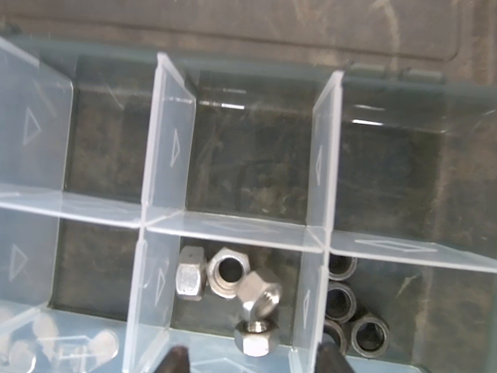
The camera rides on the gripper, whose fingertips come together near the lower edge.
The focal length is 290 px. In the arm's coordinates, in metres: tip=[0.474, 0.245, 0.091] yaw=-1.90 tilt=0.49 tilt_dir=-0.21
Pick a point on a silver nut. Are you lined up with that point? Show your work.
Silver nut: pixel (257, 291)
Spot straight below the gripper: (260, 306)
Gap right in the image ≈ -0.001 m
Gap up in the image ≈ 0.007 m
Image right, in the arm's axes = (cos(yaw), sin(yaw)) = (cos(-1.90), sin(-1.90)) = (-0.323, -0.946)
Image up, in the arm's axes = (-sin(yaw), cos(yaw)) = (0.946, -0.323)
Move = gap right * image right + gap up * image up = -0.001 * (-0.323, -0.946) + 0.007 * (0.946, -0.323) = (0.007, -0.001) m
Goal = tip + move = (0.474, 0.245) + (0.007, -0.001) = (0.481, 0.244) m
Distance to move = sqrt(0.007^2 + (-0.001)^2) = 0.007 m
Lined up (within 0.02 m)? 0.007 < 0.02, so yes
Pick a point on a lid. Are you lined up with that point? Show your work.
Lid: pixel (398, 3)
Spot straight below the gripper: (260, 306)
Gap right in the image ≈ 0.076 m
Gap up in the image ≈ 0.154 m
Image right, in the arm's axes = (cos(yaw), sin(yaw)) = (cos(-1.90), sin(-1.90)) = (-0.323, -0.946)
Image up, in the arm's axes = (-sin(yaw), cos(yaw)) = (0.946, -0.323)
Move = gap right * image right + gap up * image up = 0.076 * (-0.323, -0.946) + 0.154 * (0.946, -0.323) = (0.121, -0.122) m
Goal = tip + move = (0.474, 0.245) + (0.121, -0.122) = (0.595, 0.123) m
Distance to move = sqrt(0.121^2 + (-0.122)^2) = 0.172 m
Lined up (within 0.02 m)? 0.172 >= 0.02, so no
